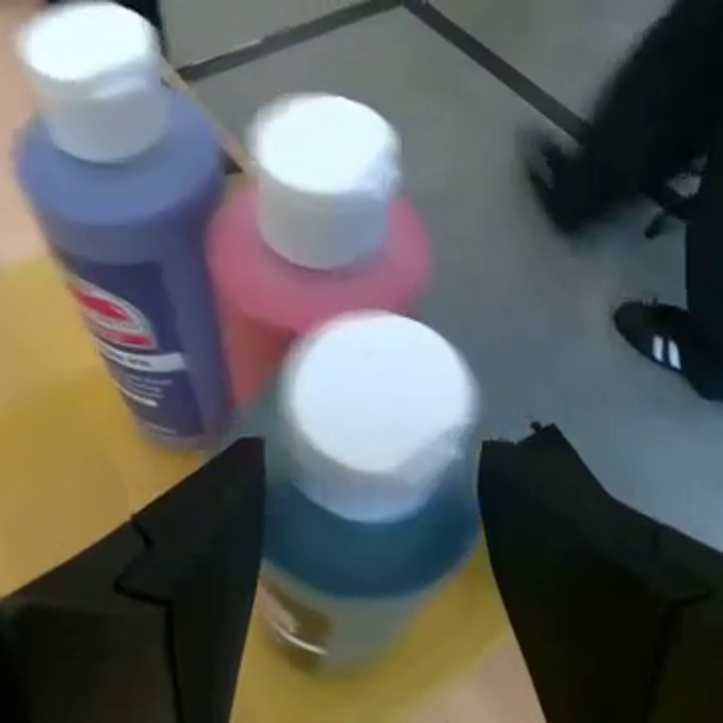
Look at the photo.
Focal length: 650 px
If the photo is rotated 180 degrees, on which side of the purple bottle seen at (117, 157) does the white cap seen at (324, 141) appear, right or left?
Left.

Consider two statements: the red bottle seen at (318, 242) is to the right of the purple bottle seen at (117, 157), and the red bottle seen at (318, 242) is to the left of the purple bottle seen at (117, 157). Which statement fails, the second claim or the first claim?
The second claim.

